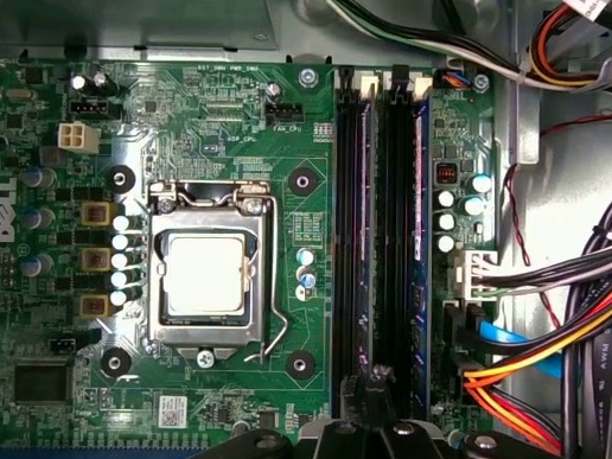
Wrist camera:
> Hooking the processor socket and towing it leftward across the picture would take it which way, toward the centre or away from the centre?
Away from the centre
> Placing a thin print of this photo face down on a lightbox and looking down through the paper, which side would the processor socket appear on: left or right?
Right
